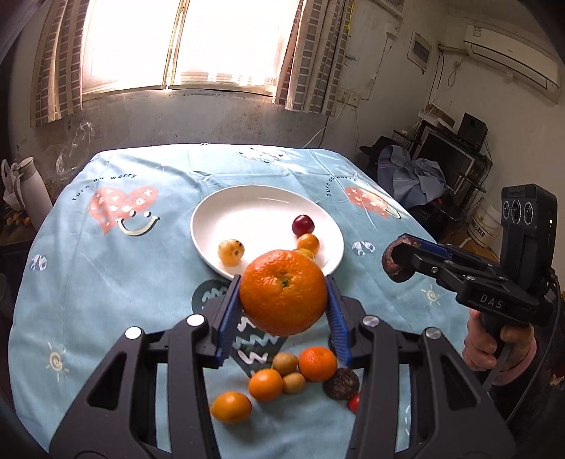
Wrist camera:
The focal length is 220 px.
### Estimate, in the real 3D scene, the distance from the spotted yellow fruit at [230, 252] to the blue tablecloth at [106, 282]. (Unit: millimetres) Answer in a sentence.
As the crow flies, the spotted yellow fruit at [230, 252] to the blue tablecloth at [106, 282] is 191 millimetres.

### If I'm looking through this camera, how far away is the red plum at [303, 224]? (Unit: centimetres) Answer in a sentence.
The red plum at [303, 224] appears at a camera distance of 37.3 centimetres.

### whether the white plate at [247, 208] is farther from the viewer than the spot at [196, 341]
yes

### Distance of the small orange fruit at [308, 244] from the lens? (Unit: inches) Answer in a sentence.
The small orange fruit at [308, 244] lies at roughly 13.2 inches from the camera.

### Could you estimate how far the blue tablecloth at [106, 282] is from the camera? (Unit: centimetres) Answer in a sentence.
The camera sees the blue tablecloth at [106, 282] at a depth of 21.7 centimetres.

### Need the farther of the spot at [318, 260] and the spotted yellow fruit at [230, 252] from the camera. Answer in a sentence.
Looking at the spot at [318, 260] and the spotted yellow fruit at [230, 252], the one further back is the spot at [318, 260].

